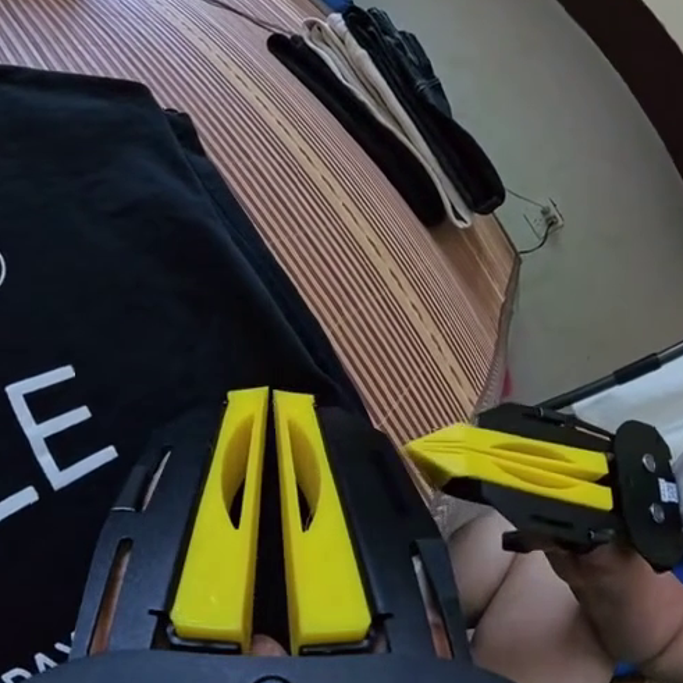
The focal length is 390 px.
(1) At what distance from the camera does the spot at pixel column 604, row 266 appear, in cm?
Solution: about 147.2 cm
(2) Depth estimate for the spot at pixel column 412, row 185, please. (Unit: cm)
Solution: about 62.3 cm
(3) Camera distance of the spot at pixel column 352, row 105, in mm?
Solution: about 601 mm
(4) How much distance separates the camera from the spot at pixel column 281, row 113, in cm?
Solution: about 46.2 cm
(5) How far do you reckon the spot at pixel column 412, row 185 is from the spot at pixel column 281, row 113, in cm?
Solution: about 24.8 cm
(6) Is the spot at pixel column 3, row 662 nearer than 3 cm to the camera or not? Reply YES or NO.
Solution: NO
